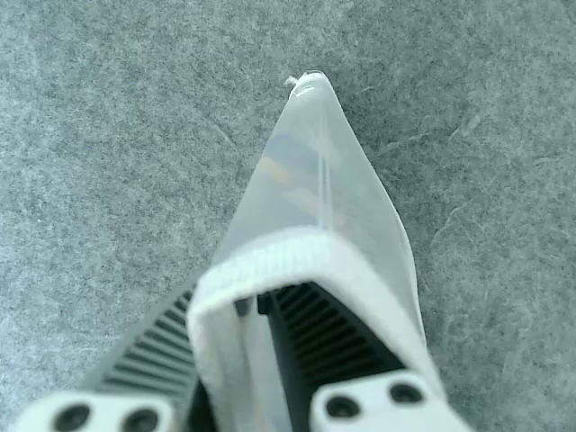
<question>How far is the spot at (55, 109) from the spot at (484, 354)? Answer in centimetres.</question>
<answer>32.5 centimetres.</answer>
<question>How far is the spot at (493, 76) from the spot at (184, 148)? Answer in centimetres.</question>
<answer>20.3 centimetres.</answer>
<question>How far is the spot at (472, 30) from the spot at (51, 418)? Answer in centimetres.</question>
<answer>29.1 centimetres.</answer>
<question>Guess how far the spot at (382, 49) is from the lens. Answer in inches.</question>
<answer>10.1 inches.</answer>
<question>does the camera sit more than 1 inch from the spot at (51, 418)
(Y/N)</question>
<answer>Y.</answer>
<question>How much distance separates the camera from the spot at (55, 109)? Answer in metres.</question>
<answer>0.246 metres.</answer>
